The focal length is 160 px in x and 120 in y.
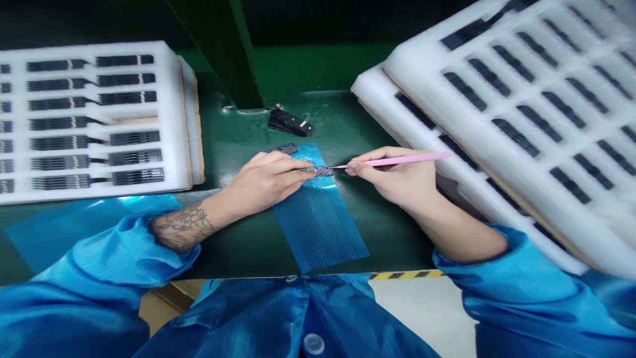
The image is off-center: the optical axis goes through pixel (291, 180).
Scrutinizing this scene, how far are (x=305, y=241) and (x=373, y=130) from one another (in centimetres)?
26.2

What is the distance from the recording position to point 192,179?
0.219m

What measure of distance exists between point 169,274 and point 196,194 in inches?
5.39

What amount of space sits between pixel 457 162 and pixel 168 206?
0.414 meters

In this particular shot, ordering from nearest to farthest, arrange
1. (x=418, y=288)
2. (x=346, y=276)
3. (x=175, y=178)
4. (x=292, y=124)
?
(x=175, y=178) → (x=292, y=124) → (x=346, y=276) → (x=418, y=288)

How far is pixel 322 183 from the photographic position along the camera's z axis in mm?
254

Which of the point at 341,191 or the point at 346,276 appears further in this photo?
the point at 346,276

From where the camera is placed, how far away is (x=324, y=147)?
25.5 cm

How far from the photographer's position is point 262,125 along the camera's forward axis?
0.253m

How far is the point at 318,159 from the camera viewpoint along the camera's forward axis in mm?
254

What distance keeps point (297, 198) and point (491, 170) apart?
0.808 feet

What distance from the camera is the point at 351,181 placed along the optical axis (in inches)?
9.99

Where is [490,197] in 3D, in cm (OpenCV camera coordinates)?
(25.0, 2.9, 19.6)

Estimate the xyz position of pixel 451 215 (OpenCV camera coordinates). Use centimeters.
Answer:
(18.8, 5.6, 18.3)

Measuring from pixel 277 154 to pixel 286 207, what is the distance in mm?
110

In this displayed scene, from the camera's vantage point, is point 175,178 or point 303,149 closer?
point 175,178

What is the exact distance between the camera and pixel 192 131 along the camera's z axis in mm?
233

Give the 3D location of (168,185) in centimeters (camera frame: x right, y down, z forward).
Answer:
(-15.0, 1.0, 19.1)

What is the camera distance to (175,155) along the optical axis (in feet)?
0.639

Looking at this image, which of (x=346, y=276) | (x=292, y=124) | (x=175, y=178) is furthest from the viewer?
(x=346, y=276)

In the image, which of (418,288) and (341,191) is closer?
(341,191)

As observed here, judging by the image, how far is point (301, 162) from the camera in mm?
218

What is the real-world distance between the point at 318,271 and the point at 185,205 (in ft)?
0.824
